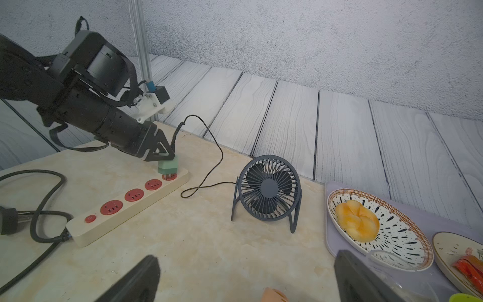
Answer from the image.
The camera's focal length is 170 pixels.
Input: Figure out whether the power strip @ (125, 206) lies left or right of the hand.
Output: left
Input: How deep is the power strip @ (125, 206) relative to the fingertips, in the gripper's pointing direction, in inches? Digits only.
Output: 8.1
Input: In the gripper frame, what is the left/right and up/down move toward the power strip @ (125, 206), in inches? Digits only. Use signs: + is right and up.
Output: [-9.2, -5.6]
